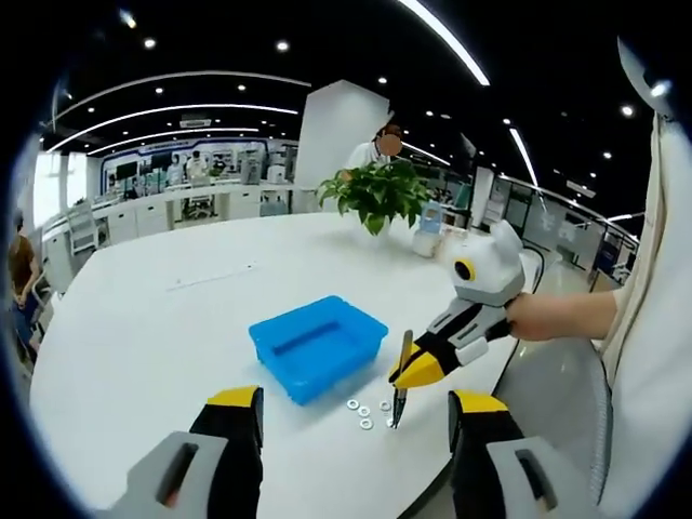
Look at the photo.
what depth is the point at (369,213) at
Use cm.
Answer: Its depth is about 73.2 cm.
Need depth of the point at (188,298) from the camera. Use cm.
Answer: 38.0 cm, roughly.
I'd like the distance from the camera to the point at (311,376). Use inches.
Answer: 9.1 in, roughly.
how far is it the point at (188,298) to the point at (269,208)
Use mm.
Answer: Straight line: 3451 mm.
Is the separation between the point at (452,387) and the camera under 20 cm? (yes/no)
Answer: no
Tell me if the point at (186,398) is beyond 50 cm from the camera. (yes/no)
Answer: no
